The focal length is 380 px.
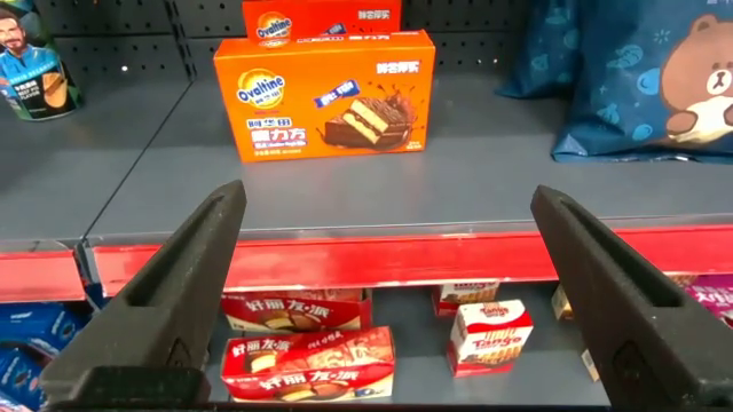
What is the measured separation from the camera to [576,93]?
1.200ft

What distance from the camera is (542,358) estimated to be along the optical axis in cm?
64.0

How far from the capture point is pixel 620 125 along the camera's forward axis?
327mm

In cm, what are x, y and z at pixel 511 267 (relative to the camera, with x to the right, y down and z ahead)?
(12.0, 4.9, 30.4)

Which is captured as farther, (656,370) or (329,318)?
(329,318)

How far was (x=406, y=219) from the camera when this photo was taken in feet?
0.972

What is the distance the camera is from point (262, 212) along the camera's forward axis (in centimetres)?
30.4

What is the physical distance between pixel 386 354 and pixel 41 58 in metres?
0.545

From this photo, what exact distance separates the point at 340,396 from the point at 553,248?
544 mm

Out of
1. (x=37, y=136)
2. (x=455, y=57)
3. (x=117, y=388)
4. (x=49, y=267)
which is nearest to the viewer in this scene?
(x=117, y=388)

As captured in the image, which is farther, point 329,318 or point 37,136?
point 329,318

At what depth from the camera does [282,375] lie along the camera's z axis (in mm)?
532

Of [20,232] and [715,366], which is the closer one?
[715,366]

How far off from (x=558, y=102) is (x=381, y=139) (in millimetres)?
246

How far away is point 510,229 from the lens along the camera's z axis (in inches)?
11.58

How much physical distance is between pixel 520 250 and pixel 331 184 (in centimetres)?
16.6

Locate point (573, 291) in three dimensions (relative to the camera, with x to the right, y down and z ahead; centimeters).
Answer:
(5.6, 2.3, 9.9)

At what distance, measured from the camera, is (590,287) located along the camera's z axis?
0.298 ft

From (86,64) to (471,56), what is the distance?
20.16 inches

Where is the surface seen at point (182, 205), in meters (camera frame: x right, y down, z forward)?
(-0.152, -0.001, 0.310)

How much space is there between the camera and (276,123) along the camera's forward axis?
1.106 ft

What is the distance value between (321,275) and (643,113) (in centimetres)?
30.8

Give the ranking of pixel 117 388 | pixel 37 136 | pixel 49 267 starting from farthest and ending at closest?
pixel 37 136, pixel 49 267, pixel 117 388
